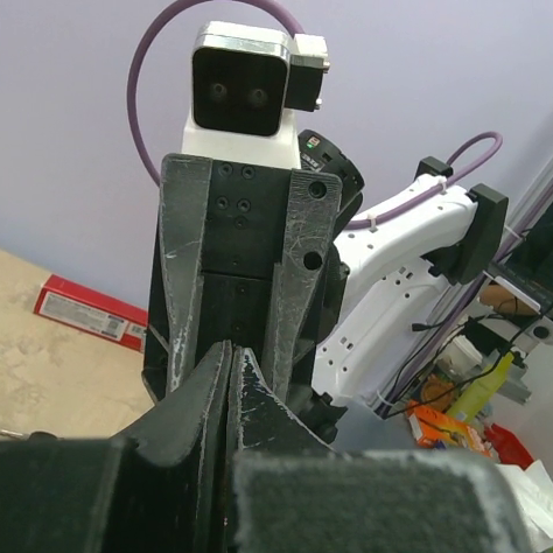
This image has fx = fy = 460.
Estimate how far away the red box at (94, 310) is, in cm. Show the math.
True size: about 5.8 cm
Edges: (87, 331), (101, 294)
Size in pixels = sqrt((101 - 87)^2 + (331 - 294)^2) = 40 px
Distance = focal length * true size / size in pixels = 460 * 5.8 / 40 = 66.7 cm
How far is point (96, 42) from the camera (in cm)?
67.5
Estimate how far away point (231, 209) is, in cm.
20.2
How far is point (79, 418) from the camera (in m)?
0.530
